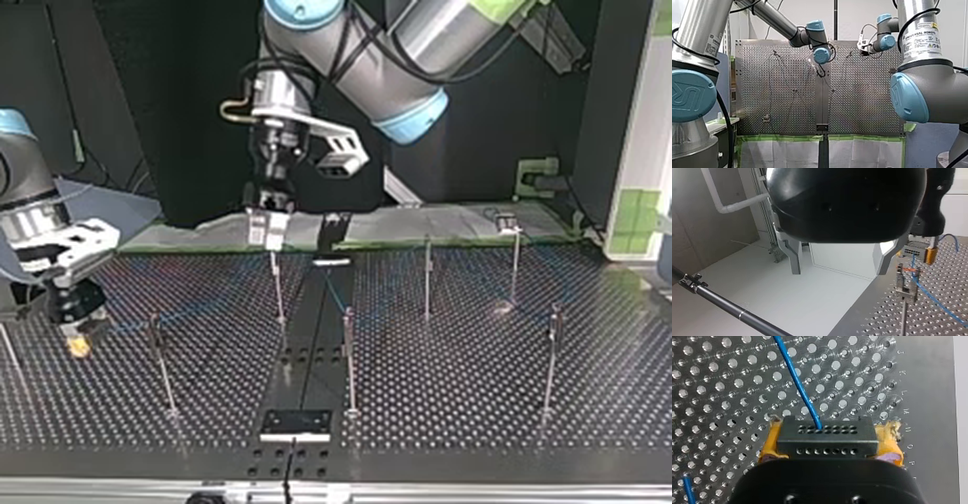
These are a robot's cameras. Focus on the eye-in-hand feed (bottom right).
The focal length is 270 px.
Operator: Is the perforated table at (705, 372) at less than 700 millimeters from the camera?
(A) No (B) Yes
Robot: B
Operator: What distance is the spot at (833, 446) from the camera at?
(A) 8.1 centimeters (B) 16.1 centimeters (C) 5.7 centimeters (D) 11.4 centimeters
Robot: D
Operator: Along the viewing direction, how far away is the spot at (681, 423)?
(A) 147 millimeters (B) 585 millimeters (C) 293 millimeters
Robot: C
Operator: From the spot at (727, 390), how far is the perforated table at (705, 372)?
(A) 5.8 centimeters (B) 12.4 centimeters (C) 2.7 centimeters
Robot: C
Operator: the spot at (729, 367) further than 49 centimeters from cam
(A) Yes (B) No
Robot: B
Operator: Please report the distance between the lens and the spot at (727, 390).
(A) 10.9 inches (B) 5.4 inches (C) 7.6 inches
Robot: A
